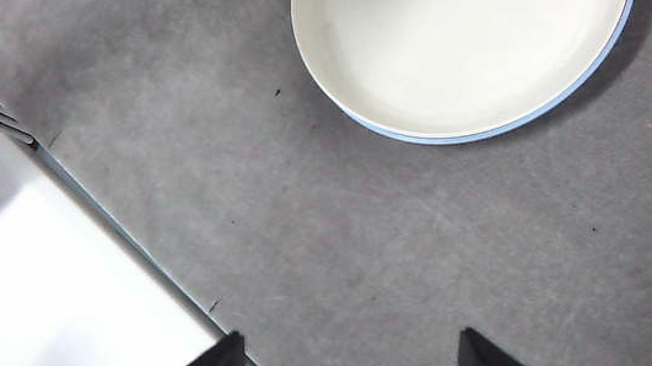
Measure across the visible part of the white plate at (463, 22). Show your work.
Physical size ≈ 19.8 cm
Edge pixels: (294, 33), (620, 33)
Apparent size = 620 - 294 = 326 px
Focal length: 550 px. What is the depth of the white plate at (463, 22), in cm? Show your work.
Distance = focal length * physical size / apparent size = 550 * 19.8 / 326 = 33.4 cm
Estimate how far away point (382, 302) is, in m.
0.336
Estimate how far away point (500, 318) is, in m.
0.309
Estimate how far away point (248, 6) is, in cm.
42.8
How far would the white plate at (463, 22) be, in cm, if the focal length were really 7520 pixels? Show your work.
Distance = focal length * physical size / apparent size = 7520 * 19.8 / 326 = 456.7 cm
